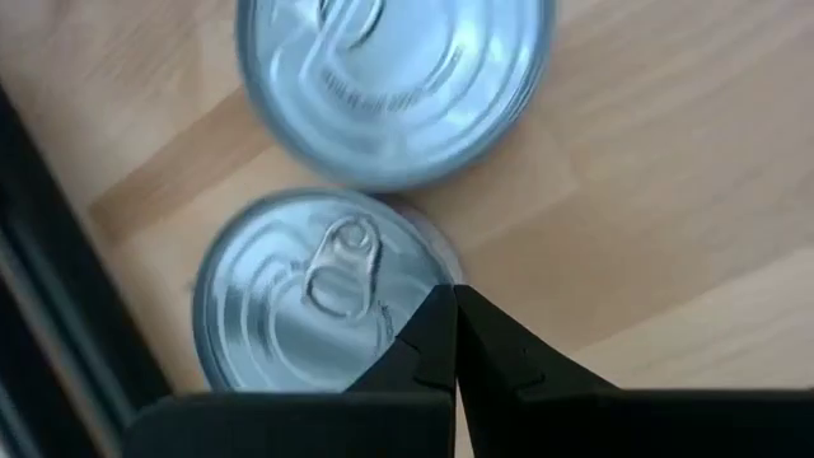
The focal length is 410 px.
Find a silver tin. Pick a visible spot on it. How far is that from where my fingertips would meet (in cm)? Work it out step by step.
Where the fingertips would meet: pixel (448, 305), depth ~ 11.0 cm
Silver tin: pixel (391, 82), depth ~ 11.4 cm
Forward = object depth - fingertip depth = 11.4 - 11.0 = 0.4 cm
Right of the fingertips ~ -1.5 cm
Down from the fingertips ~ -6.1 cm
Total distance = sqrt(forward**2 + right**2 + down**2) = sqrt(0.4**2 + (-1.5)**2 + (-6.1)**2) = 6.3 cm
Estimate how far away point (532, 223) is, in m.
0.14
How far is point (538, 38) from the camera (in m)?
0.10
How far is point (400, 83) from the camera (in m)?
0.11
